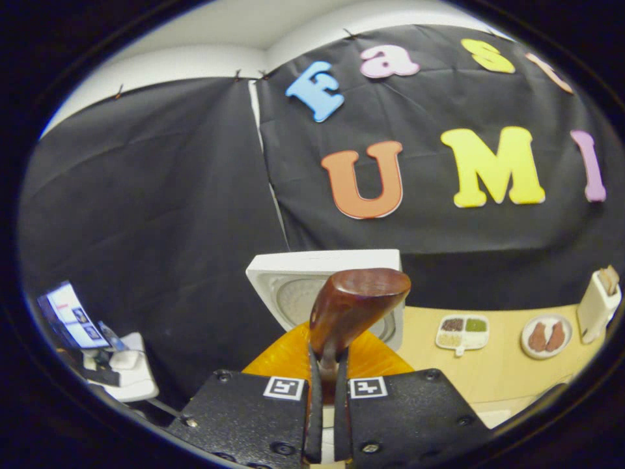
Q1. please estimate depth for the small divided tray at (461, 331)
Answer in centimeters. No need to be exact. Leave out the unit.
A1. 41

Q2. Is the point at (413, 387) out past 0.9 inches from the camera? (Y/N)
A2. Y

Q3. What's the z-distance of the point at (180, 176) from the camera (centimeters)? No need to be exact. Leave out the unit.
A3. 83

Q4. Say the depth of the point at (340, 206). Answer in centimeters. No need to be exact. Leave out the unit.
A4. 78

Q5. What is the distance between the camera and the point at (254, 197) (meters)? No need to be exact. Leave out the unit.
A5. 0.89

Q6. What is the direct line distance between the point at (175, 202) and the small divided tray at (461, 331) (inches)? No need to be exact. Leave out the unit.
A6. 49

